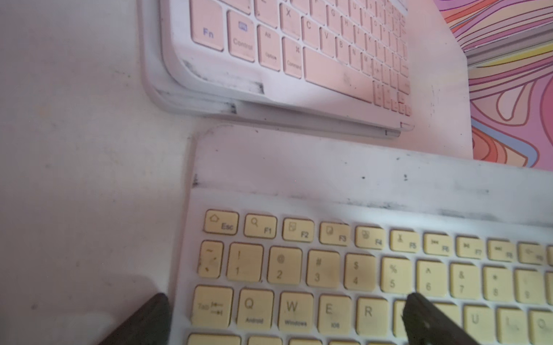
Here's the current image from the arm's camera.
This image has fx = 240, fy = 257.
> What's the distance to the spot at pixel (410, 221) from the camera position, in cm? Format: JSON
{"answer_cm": 11.8}
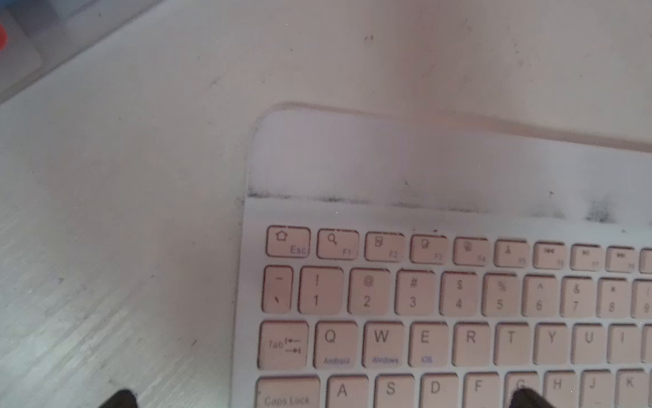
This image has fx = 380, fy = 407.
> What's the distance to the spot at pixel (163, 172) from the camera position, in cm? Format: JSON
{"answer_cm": 11.9}
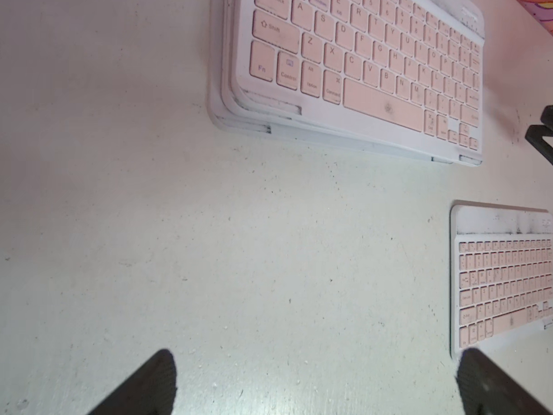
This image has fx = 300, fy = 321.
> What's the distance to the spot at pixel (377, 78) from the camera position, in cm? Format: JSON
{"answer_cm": 21.0}
